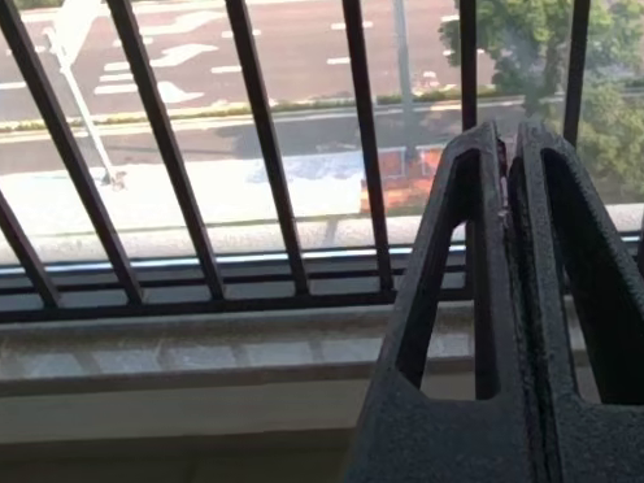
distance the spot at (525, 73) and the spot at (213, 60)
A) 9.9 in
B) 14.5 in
B
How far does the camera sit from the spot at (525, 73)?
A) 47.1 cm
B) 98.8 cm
B
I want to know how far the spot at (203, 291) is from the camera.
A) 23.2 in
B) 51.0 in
B
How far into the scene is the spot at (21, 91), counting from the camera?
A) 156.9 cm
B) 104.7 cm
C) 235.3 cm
B
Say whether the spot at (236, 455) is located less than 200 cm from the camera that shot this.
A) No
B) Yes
B
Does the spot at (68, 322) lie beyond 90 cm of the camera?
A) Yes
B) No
A
